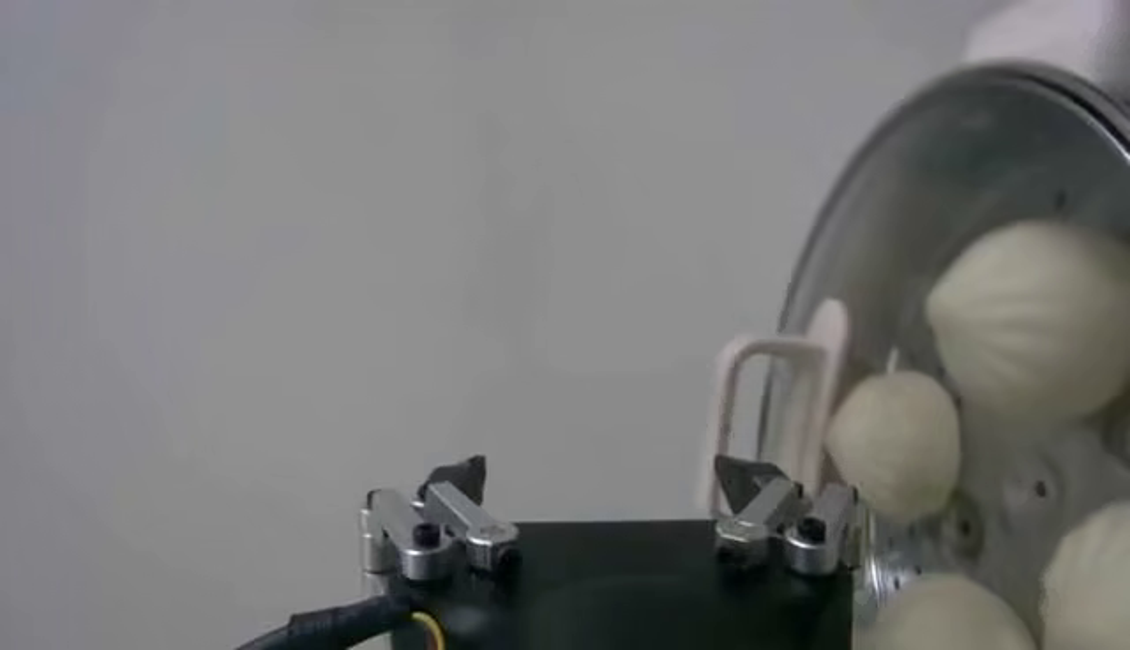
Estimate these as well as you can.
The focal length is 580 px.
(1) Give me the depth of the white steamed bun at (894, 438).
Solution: Roughly 0.282 m.
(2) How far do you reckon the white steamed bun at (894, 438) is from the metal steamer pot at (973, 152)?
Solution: Roughly 0.136 m.
